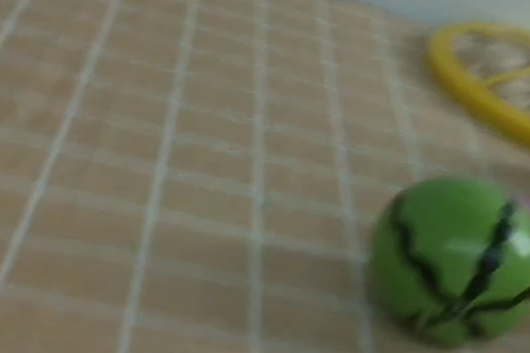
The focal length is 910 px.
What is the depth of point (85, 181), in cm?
41.9
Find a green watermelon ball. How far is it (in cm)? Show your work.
Position in the image: (457, 259)
Opposite edges: (426, 341), (487, 180)
Size in pixels = sqrt((487 - 426)**2 + (341 - 180)**2) = 172 px
Real size ~ 7.3 cm
Distance = focal length * real size / size in pixels = 910 * 7.3 / 172 = 38.6 cm
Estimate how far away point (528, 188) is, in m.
0.581
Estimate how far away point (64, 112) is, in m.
0.465
